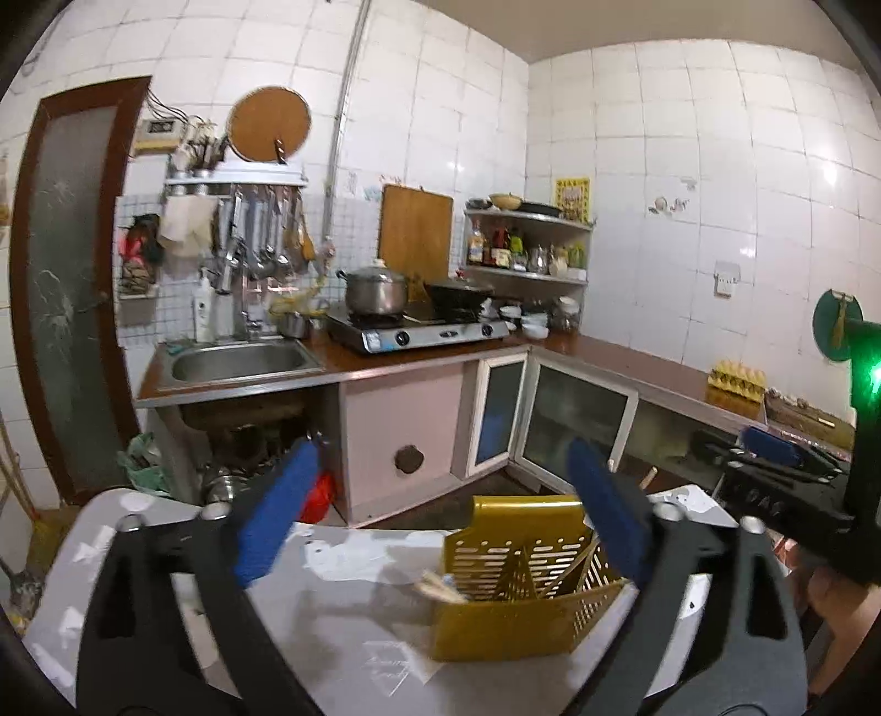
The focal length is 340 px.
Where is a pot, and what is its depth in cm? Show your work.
Pixel: (374, 289)
Edge pixels: (344, 299), (407, 281)
Size in pixels = sqrt((407 - 344)^2 + (299 - 281)^2) = 66 px
Actual size ≈ 24.3 cm
Distance = focal length * actual size / size in pixels = 340 * 24.3 / 66 = 125.2 cm
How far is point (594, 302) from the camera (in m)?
1.829
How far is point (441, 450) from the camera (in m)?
1.444
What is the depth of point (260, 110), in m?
0.992
